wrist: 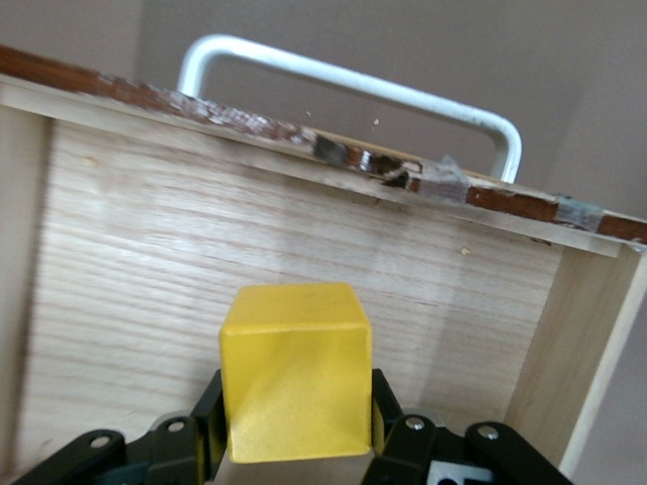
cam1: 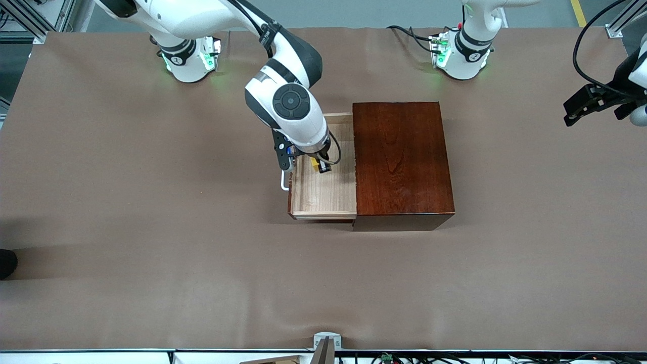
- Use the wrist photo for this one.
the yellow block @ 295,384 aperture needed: 0.047m
